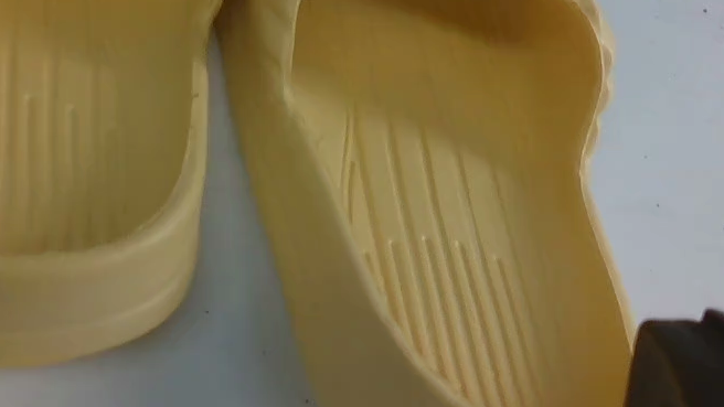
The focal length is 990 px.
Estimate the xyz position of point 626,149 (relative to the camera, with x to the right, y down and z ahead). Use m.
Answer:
(0.082, -0.017, 0.316)

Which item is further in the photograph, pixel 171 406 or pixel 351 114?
pixel 351 114

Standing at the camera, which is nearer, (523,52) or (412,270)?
(412,270)

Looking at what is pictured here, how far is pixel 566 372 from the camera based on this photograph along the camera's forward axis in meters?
0.241

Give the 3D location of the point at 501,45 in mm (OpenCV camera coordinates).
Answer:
(42, -48, 302)

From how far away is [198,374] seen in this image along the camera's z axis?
0.222 meters

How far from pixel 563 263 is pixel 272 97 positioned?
0.087 metres

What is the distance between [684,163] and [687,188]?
0.47 inches

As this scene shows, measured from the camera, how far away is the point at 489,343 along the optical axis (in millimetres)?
238

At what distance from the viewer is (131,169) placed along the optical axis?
22.8cm

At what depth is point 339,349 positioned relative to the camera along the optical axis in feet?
0.690

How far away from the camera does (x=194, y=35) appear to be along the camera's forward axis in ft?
0.812

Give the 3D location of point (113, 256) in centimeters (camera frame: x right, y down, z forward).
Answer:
(-4.9, 1.0, 19.5)

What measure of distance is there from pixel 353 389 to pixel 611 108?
15.9 cm

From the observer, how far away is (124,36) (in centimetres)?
25.1

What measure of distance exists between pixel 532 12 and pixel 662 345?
20.4 cm

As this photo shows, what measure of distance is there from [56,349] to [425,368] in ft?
0.242

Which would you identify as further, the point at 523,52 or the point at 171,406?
the point at 523,52

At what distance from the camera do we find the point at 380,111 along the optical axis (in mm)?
270

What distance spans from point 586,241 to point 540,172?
2.5cm

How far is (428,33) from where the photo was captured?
29.6cm
